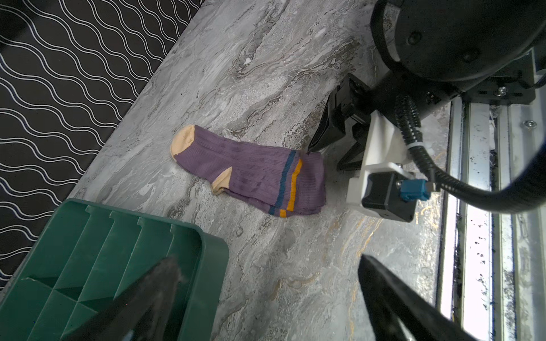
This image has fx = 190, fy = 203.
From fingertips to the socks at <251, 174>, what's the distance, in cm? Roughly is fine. 24 centimeters
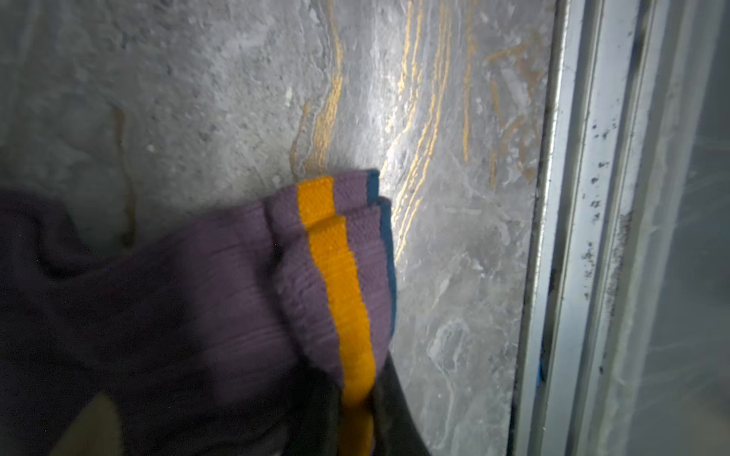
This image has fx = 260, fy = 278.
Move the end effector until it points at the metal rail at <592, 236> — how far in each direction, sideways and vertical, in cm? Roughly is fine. Right: 12 centimeters and up: 2 centimeters
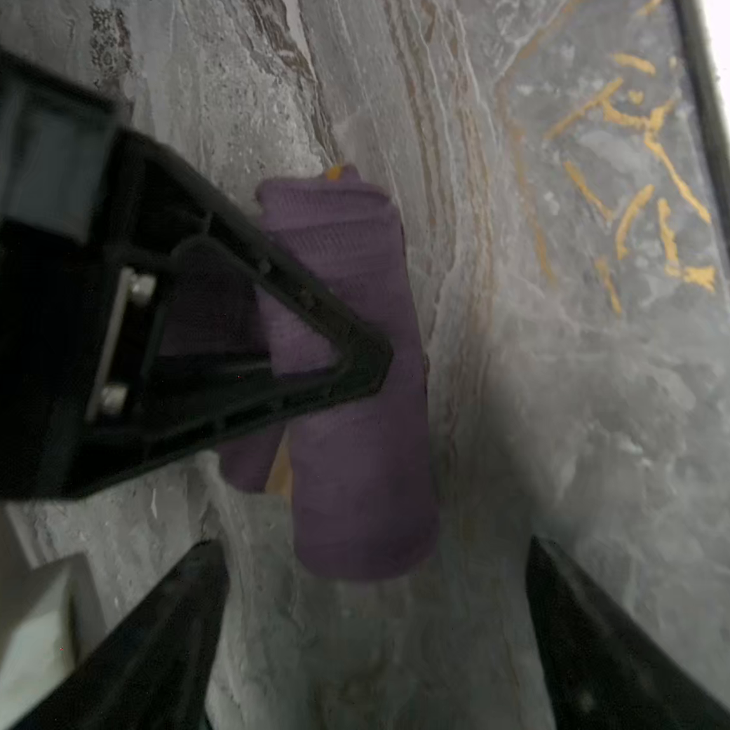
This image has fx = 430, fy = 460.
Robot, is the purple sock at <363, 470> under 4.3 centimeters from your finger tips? Yep
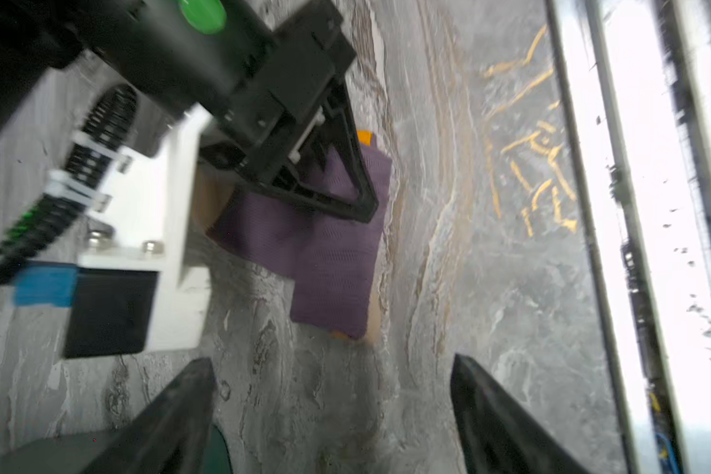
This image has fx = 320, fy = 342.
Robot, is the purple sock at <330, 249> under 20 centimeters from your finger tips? Yep
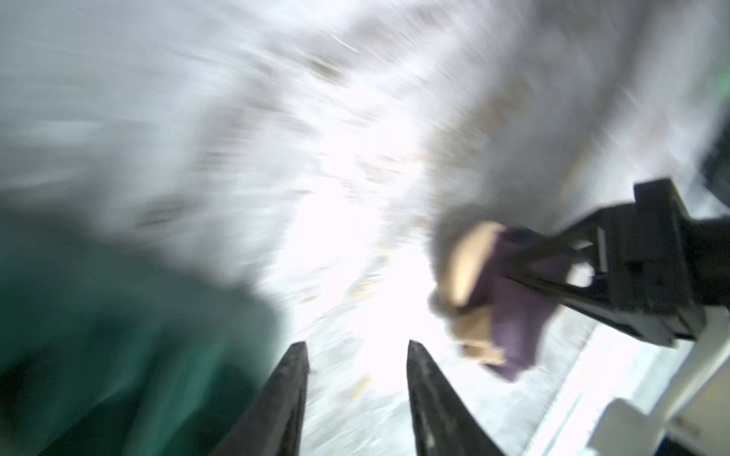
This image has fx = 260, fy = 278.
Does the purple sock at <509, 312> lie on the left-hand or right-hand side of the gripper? Right
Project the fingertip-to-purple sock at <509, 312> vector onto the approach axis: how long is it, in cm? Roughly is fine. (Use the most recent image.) 8 centimeters
